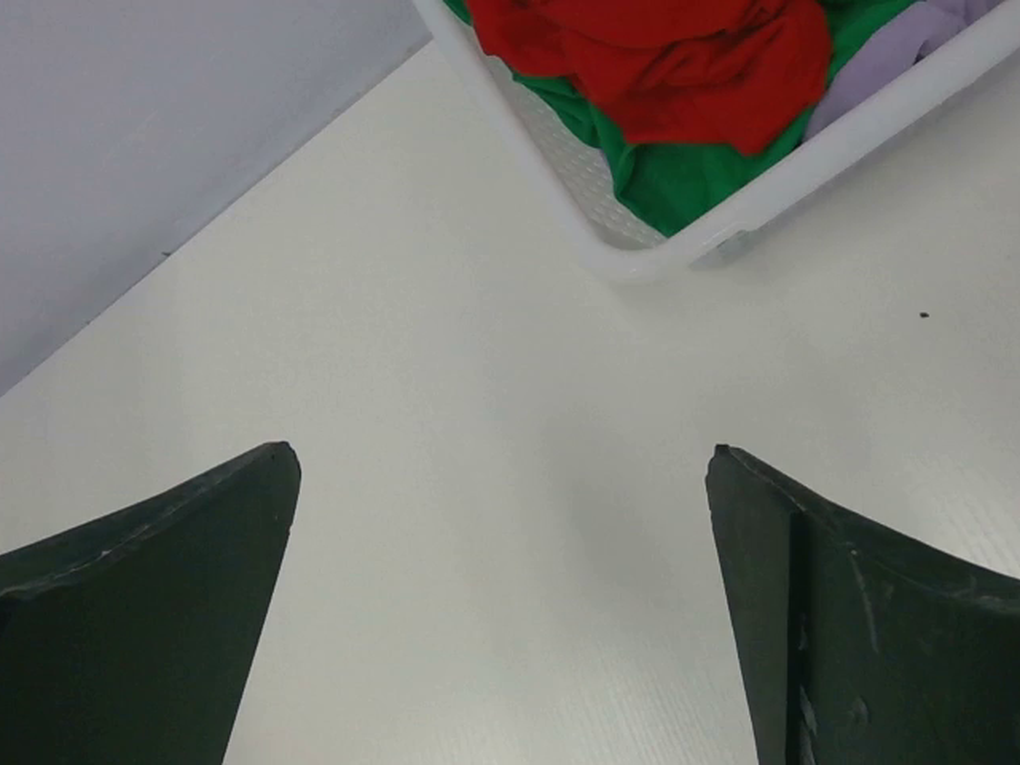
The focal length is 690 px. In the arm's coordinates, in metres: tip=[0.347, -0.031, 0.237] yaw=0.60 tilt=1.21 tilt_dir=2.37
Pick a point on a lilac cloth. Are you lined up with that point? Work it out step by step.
Lilac cloth: pixel (904, 48)
Where the gripper would land if lowered straight down: (722, 527)
Gap right in the picture ≈ 0.105 m
Gap up in the picture ≈ 0.171 m
Picture right, in the arm's axes = (cos(yaw), sin(yaw)) = (cos(0.60), sin(0.60)) = (0.825, 0.565)
Picture up, in the arm's axes = (-sin(yaw), cos(yaw)) = (-0.565, 0.825)
Move = gap right × picture right + gap up × picture up = 0.105 × (0.825, 0.565) + 0.171 × (-0.565, 0.825) = (-0.010, 0.200) m
Target = tip + move = (0.347, -0.031) + (-0.010, 0.200) = (0.337, 0.169) m
Distance to move = √((-0.010)² + 0.200²) = 0.200 m
Lined up (within 0.02 m)? 0.200 ≥ 0.02, so no
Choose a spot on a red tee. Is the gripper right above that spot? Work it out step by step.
Red tee: pixel (665, 48)
Where the gripper would land if lowered straight down: (722, 527)
Gap right in the picture ≈ 0.018 m, ignoring height (the point only appears left of the landing spot because of the viewpoint)
Gap up in the picture ≈ 0.186 m
Picture right, in the arm's axes = (cos(yaw), sin(yaw)) = (cos(0.60), sin(0.60)) = (0.825, 0.565)
Picture up, in the arm's axes = (-sin(yaw), cos(yaw)) = (-0.565, 0.825)
Move = gap right × picture right + gap up × picture up = 0.018 × (0.825, 0.565) + 0.186 × (-0.565, 0.825) = (-0.090, 0.164) m
Target = tip + move = (0.347, -0.031) + (-0.090, 0.164) = (0.257, 0.133) m
Distance to move = √((-0.090)² + 0.164²) = 0.187 m
Lined up (within 0.02 m)? 0.187 ≥ 0.02, so no
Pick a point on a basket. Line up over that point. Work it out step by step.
Basket: pixel (840, 136)
Where the gripper would land if lowered straight down: (722, 527)
Gap right in the picture ≈ 0.078 m
Gap up in the picture ≈ 0.131 m
Picture right, in the arm's axes = (cos(yaw), sin(yaw)) = (cos(0.60), sin(0.60)) = (0.825, 0.565)
Picture up, in the arm's axes = (-sin(yaw), cos(yaw)) = (-0.565, 0.825)
Move = gap right × picture right + gap up × picture up = 0.078 × (0.825, 0.565) + 0.131 × (-0.565, 0.825) = (-0.010, 0.152) m
Target = tip + move = (0.347, -0.031) + (-0.010, 0.152) = (0.337, 0.121) m
Distance to move = √((-0.010)² + 0.152²) = 0.152 m
Lined up already (within 0.02 m)? 0.152 ≥ 0.02, so no
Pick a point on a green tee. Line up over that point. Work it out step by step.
Green tee: pixel (665, 168)
Where the gripper would land if lowered straight down: (722, 527)
Gap right in the picture ≈ 0.001 m
Gap up in the picture ≈ 0.165 m
Picture right, in the arm's axes = (cos(yaw), sin(yaw)) = (cos(0.60), sin(0.60)) = (0.825, 0.565)
Picture up, in the arm's axes = (-sin(yaw), cos(yaw)) = (-0.565, 0.825)
Move = gap right × picture right + gap up × picture up = 0.001 × (0.825, 0.565) + 0.165 × (-0.565, 0.825) = (-0.092, 0.137) m
Target = tip + move = (0.347, -0.031) + (-0.092, 0.137) = (0.255, 0.106) m
Distance to move = √((-0.092)² + 0.137²) = 0.165 m
Lined up already (within 0.02 m)? 0.165 ≥ 0.02, so no
